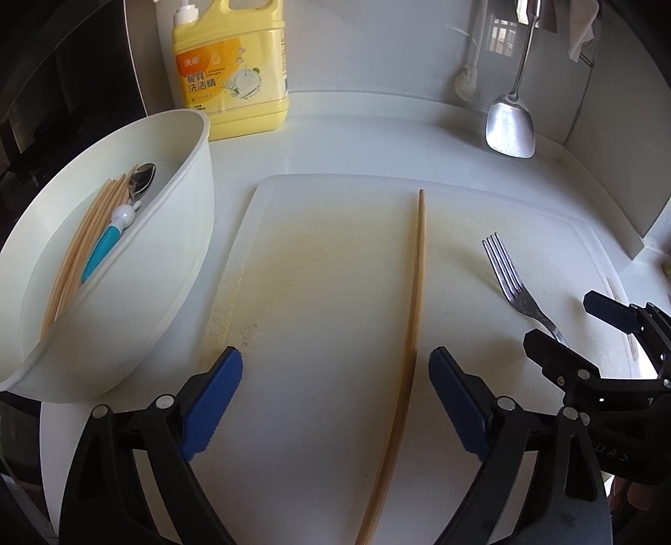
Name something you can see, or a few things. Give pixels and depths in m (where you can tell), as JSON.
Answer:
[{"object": "single long wooden chopstick", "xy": [413, 319], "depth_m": 0.132}, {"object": "blue-handled metal spoon", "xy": [113, 235]}, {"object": "white oval plastic bin", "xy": [197, 235], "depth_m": 0.136}, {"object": "white plastic cutting board", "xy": [336, 260], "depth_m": 0.154}]

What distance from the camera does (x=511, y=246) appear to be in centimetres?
16.7

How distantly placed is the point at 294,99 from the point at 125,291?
1.164ft

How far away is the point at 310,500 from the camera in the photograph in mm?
81

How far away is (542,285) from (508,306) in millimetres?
48

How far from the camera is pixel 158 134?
7.52 inches

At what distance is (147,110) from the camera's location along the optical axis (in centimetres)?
23.0

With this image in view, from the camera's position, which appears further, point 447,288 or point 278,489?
point 447,288

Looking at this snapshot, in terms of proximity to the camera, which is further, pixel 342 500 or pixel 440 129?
pixel 440 129

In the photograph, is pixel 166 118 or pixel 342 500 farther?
pixel 166 118

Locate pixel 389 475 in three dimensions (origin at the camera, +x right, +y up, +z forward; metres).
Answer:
(0.024, -0.086, 0.088)

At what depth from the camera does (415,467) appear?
0.293ft

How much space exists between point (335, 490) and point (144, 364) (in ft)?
0.424

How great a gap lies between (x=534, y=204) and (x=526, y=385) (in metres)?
0.206

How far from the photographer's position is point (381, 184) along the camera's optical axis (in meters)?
0.201

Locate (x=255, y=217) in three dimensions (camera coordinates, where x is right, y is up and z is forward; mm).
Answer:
(-58, 46, 177)

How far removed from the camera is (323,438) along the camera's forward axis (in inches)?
3.89

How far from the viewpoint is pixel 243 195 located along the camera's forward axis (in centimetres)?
20.8
